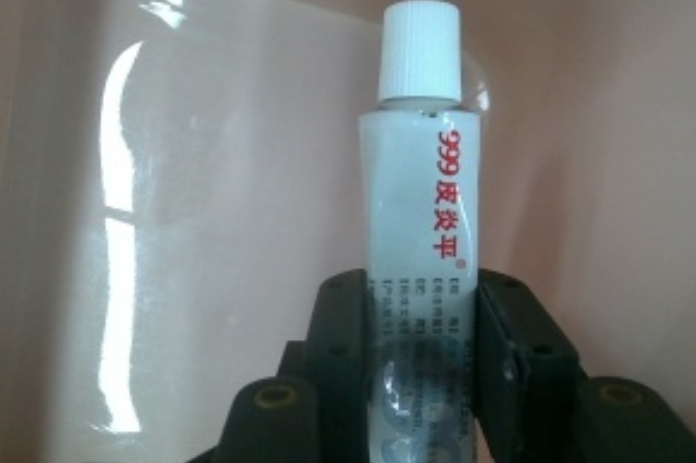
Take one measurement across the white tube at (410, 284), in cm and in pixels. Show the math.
Physical span ≈ 1.9 cm
Endpoints: (368, 284), (476, 284)
Apparent span = 476 - 368 = 108 px
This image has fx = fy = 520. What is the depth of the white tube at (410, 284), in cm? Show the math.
Distance from the camera = focal length * physical span / apparent span = 520 * 1.9 / 108 = 9.1 cm
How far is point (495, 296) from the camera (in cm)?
9.3
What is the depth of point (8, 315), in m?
0.153
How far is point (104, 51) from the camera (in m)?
0.152
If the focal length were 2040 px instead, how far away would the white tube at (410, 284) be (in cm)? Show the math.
Distance from the camera = focal length * physical span / apparent span = 2040 * 1.9 / 108 = 35.9 cm
